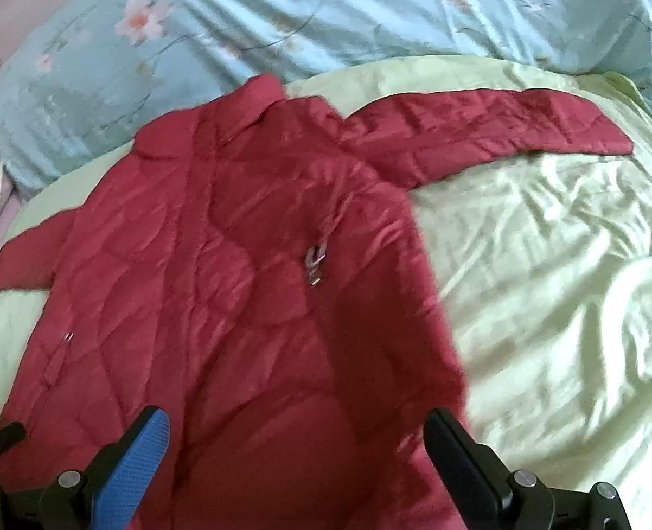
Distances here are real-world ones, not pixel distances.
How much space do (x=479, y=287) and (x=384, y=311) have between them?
0.304ft

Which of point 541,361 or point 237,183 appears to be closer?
point 541,361

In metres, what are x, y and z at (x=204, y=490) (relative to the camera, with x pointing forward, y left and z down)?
(0.172, 0.078, 0.146)

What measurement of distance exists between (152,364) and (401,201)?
0.27 m

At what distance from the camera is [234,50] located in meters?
0.48

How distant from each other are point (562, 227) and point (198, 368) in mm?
361

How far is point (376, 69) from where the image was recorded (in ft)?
1.69

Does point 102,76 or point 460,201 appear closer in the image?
point 460,201

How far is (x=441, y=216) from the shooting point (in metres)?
0.32

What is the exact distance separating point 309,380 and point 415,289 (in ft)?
0.30

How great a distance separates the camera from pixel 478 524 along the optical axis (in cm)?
6.0

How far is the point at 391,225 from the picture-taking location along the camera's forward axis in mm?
278

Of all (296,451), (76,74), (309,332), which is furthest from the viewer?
(76,74)

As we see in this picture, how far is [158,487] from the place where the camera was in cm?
18.2

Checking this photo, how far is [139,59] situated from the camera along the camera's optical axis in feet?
1.49

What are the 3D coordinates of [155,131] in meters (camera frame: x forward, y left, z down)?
(0.490, 0.282, -0.242)

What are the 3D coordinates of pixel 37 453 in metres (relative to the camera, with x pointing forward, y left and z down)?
(0.198, 0.286, 0.176)

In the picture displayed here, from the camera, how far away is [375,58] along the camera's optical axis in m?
0.50

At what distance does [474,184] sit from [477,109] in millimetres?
110

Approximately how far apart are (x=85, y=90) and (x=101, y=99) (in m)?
0.04

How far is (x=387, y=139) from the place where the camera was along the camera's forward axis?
1.145 ft

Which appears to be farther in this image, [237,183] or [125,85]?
[125,85]

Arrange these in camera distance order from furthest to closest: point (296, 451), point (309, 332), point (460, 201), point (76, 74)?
point (76, 74) → point (460, 201) → point (309, 332) → point (296, 451)
